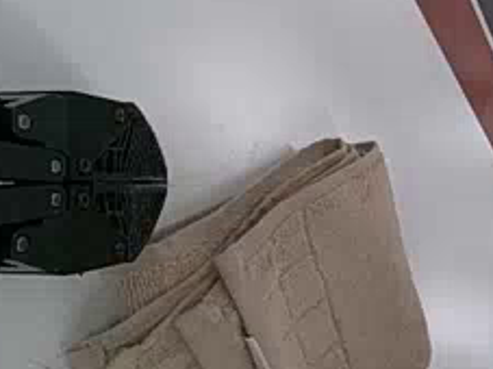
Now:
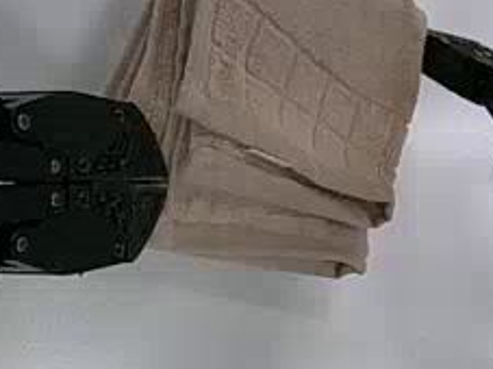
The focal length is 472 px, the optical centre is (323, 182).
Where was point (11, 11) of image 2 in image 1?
[78, 293]
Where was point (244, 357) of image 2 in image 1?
out of view
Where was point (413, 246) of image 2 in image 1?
out of view
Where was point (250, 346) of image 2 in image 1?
out of view
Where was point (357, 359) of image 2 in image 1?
out of view
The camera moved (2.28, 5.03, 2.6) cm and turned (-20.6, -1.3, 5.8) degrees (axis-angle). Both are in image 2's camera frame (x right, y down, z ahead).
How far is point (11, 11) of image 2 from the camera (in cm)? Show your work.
In image 1: (78, 293)
Lens distortion: small
With the camera's turn undone = (78, 293) rotated by (20.6, 1.3, -5.8) degrees = (101, 144)
Shift in y = 144 - 11 = 133 px
Pixels from centre = 144 - 182 = -38 px
Depth = (focal length * move down - pixels from centre * move ahead) / shift = (472 * 5.03 - (-38) * 2.6) / 133 = (2374.16 - (-98.8)) / 133 = 2472.96 / 133 = 18.6 cm
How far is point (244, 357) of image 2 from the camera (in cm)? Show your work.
In image 1: out of view, so can't triangulate
Depth by eye ~ 28.6 cm
